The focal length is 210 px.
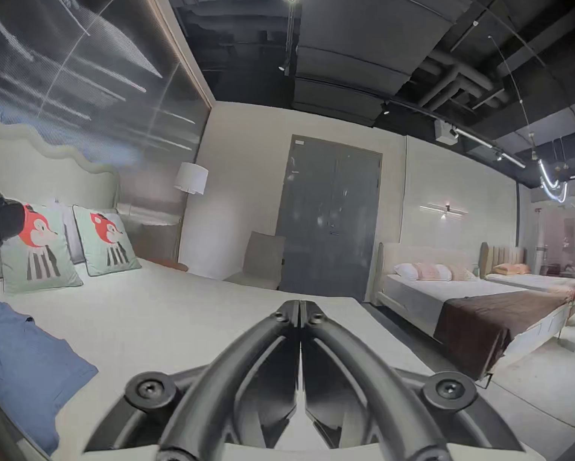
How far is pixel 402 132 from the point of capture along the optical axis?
120.53 inches

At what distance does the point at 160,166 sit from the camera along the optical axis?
210.5cm

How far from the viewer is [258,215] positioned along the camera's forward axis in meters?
2.968

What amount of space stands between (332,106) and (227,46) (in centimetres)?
217.0

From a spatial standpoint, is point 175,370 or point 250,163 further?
point 250,163

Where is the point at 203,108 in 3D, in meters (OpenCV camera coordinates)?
(-1.325, -1.811, 2.757)

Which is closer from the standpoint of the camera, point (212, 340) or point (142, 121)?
point (212, 340)

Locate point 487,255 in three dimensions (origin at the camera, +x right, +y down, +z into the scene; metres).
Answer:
(3.759, 0.597, 2.845)

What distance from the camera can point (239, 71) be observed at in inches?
119.09

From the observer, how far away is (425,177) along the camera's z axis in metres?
3.017

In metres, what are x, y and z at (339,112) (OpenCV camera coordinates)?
(0.786, -1.797, 2.871)

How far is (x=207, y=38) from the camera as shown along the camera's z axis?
8.015 feet

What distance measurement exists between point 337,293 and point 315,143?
2.266 metres

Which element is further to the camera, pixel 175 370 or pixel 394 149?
pixel 394 149

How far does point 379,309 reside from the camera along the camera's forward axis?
2.762 m

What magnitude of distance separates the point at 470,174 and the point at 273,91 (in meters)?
4.016

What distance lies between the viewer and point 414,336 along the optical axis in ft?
6.022

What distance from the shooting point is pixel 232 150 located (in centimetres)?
297.9

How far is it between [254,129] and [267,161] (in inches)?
22.18

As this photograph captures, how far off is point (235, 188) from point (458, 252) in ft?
12.450

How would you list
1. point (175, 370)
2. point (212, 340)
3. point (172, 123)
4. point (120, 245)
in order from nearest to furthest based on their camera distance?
point (175, 370)
point (212, 340)
point (120, 245)
point (172, 123)

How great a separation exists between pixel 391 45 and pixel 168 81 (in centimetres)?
235.9

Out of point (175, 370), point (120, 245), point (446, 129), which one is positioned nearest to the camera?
point (175, 370)
